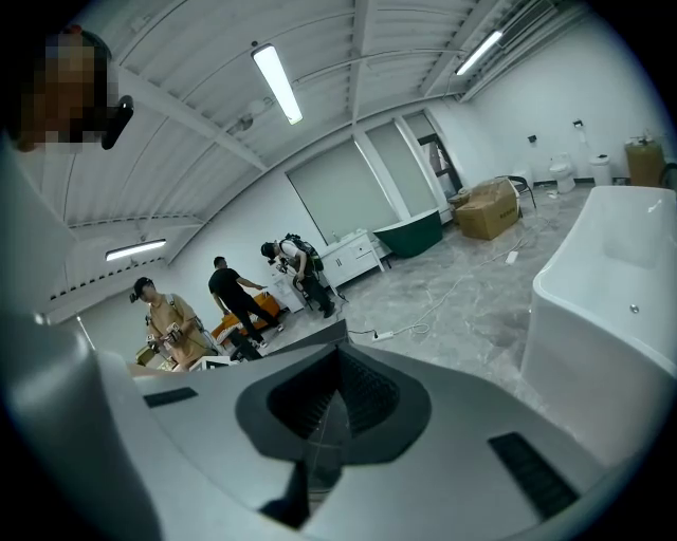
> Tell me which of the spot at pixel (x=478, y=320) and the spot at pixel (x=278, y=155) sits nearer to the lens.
spot at pixel (x=478, y=320)
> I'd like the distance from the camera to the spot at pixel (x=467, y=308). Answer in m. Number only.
1.12
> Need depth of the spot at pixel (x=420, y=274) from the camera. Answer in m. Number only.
2.03
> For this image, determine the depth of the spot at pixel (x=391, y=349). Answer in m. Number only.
1.22
